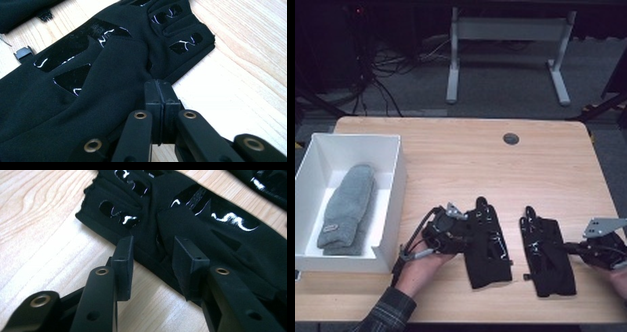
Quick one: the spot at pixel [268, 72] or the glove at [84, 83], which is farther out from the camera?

spot at pixel [268, 72]

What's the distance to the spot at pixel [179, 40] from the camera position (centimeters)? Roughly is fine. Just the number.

14

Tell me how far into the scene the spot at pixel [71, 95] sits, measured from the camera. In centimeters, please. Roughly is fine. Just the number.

10

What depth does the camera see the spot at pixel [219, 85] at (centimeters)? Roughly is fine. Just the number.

12

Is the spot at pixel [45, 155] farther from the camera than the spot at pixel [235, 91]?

no

